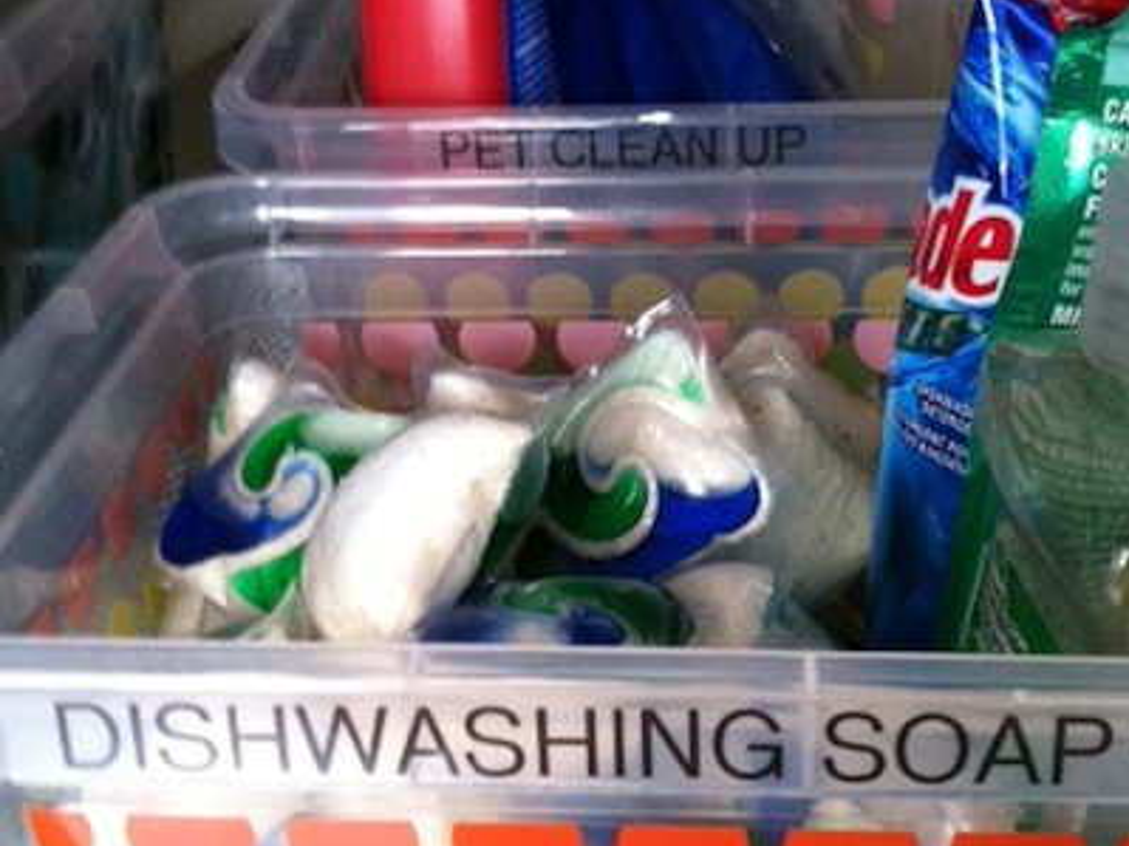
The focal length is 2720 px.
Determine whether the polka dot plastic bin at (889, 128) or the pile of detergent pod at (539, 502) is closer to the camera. pile of detergent pod
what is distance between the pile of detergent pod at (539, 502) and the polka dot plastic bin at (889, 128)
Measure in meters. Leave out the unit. 0.135
